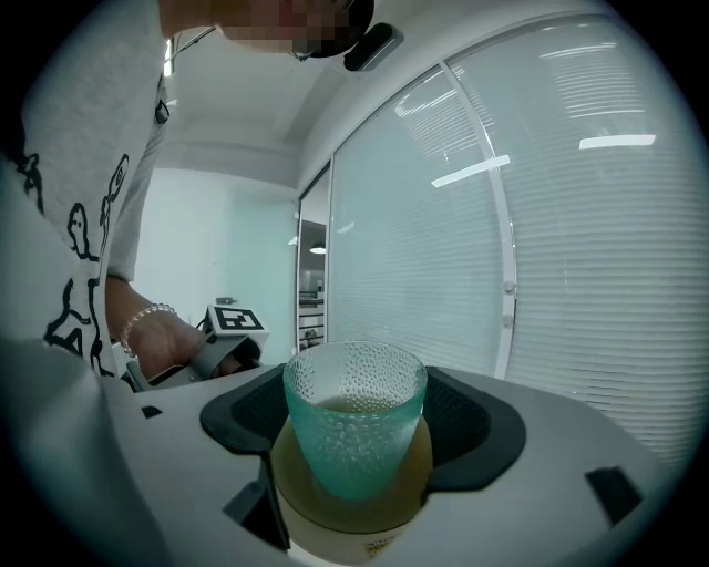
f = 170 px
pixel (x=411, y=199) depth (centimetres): 68.2
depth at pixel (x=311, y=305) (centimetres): 235.0
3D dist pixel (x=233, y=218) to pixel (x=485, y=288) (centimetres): 221.5
